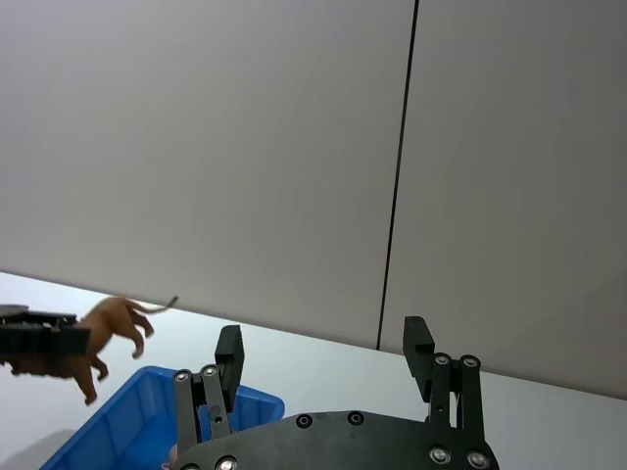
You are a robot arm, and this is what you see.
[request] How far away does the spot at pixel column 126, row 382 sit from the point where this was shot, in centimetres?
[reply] Depth: 42.3 centimetres.
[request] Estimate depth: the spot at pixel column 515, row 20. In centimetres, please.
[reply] I'd estimate 39.7 centimetres.
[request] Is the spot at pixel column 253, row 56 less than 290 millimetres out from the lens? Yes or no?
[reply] no
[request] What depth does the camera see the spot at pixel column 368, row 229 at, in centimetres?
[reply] 52.7 centimetres, roughly.
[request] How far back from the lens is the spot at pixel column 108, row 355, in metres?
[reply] Estimated at 0.563 metres.
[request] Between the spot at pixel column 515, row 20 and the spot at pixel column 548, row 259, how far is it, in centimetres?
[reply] My estimate is 27.6 centimetres.
